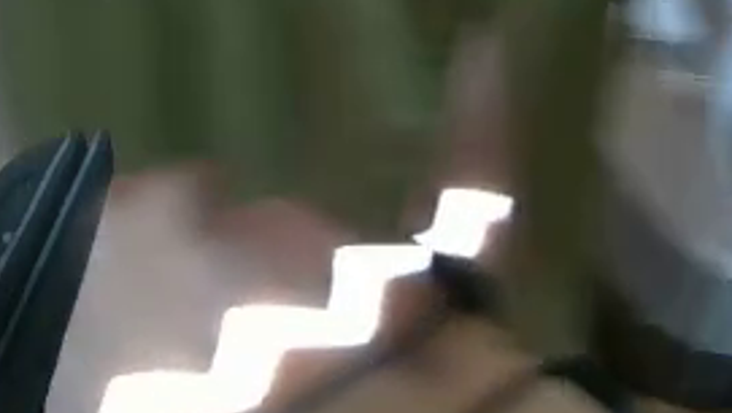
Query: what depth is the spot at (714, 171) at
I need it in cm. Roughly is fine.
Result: 84 cm
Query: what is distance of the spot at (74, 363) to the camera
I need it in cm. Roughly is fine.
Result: 100 cm
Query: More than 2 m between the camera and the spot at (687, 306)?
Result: no
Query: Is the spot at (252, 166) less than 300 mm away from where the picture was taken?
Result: no
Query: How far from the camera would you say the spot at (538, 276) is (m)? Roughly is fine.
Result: 0.76 m
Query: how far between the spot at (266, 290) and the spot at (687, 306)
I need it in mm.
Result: 498 mm
